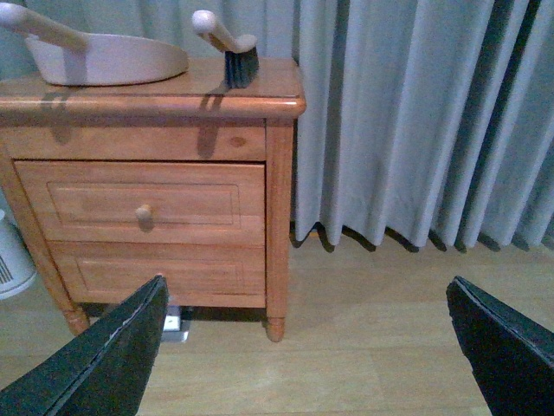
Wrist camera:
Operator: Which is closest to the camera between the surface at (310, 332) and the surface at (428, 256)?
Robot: The surface at (310, 332).
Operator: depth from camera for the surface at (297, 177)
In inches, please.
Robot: I'd say 32.9 inches.
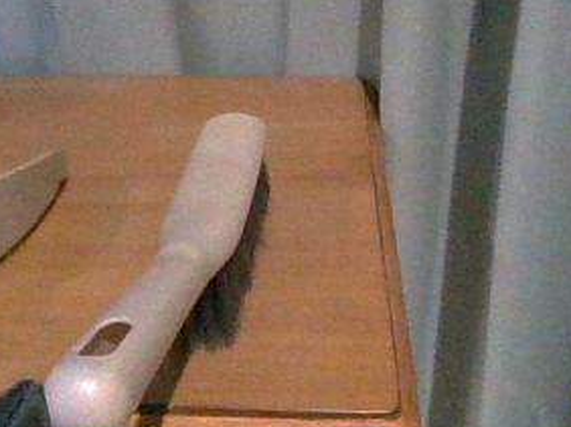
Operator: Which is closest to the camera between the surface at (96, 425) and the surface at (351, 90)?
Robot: The surface at (96, 425).
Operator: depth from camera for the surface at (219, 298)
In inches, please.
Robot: I'd say 16.9 inches.
